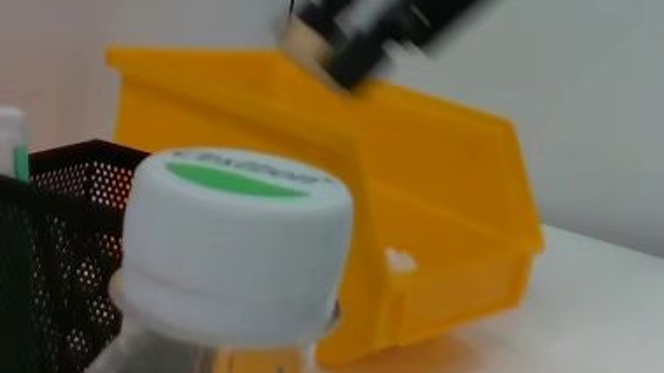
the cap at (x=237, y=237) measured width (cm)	2.9
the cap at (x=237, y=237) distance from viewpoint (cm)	12.9
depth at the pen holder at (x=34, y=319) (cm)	36.3
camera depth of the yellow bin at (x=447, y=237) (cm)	62.8
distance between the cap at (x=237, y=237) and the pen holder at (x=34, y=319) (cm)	26.4
